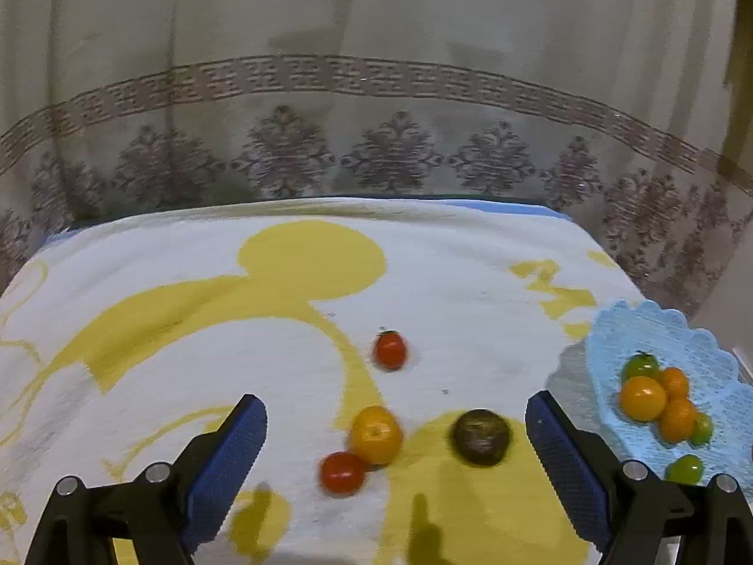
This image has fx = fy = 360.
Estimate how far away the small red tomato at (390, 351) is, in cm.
26.8
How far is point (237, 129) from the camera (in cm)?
39.2
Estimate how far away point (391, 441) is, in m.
0.198
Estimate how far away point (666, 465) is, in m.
0.207
